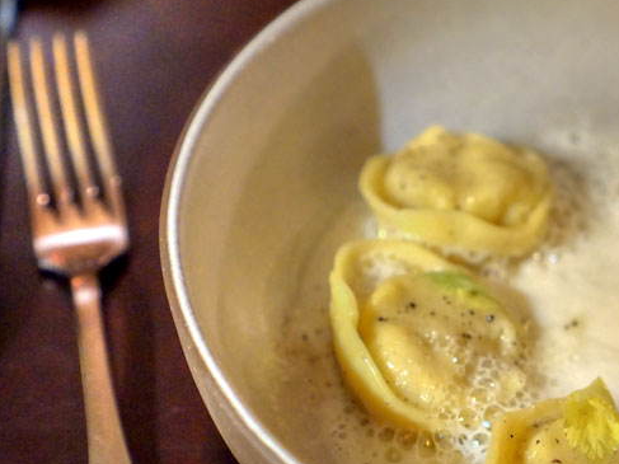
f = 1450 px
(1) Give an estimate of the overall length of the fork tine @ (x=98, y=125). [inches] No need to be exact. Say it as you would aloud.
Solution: Two inches.
